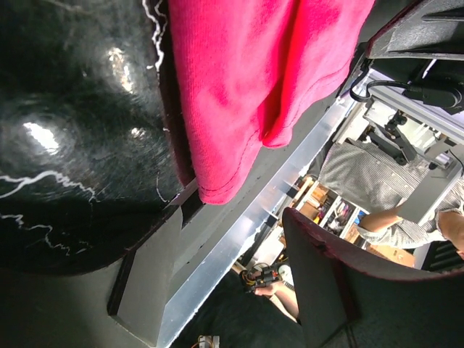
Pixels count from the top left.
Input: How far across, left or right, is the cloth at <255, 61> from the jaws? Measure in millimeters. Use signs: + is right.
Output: +10
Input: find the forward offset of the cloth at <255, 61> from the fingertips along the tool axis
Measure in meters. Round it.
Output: 0.02
